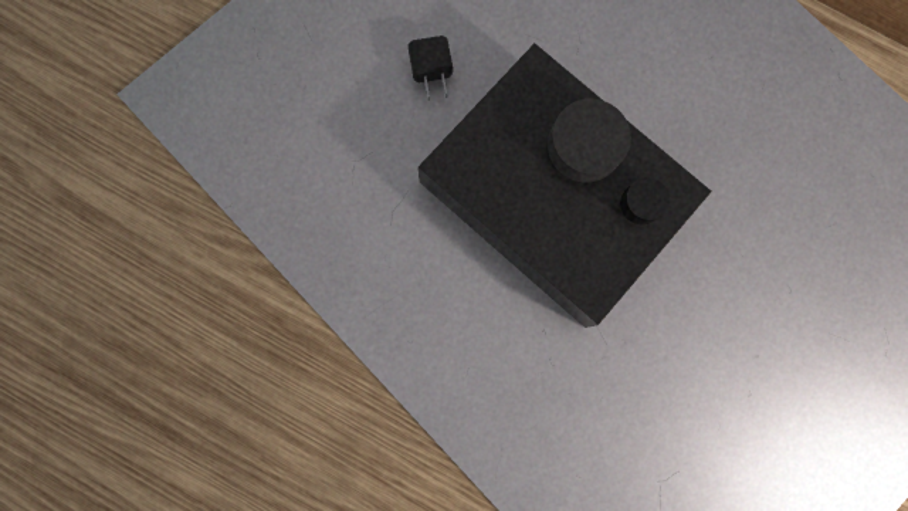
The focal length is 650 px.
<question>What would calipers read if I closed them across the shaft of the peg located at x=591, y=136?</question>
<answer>5 cm.</answer>
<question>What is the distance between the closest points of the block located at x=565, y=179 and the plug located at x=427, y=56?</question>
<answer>3 cm.</answer>
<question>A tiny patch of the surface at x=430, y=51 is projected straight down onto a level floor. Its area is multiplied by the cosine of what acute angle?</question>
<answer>0 degrees.</answer>
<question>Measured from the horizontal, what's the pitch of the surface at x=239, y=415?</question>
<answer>0 degrees.</answer>
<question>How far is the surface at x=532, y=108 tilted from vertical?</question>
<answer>90 degrees.</answer>
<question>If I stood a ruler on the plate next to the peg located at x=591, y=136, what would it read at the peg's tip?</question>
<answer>2 cm.</answer>
